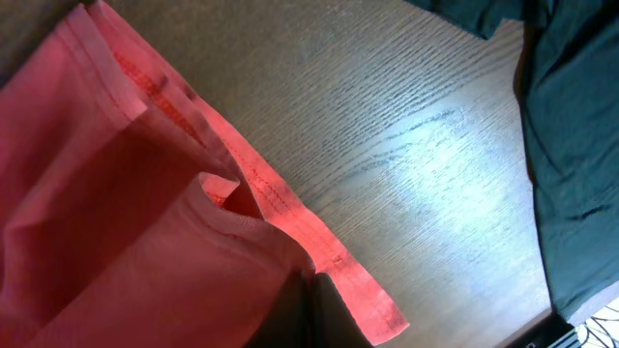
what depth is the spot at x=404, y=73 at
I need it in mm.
187 millimetres.
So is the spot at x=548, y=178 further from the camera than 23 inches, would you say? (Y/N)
N.
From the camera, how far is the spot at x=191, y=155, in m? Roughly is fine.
0.16 metres.
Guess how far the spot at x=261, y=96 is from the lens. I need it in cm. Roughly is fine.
17 centimetres.
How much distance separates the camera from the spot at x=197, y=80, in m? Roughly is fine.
0.16 metres.
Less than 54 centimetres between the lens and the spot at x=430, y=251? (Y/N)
Y.
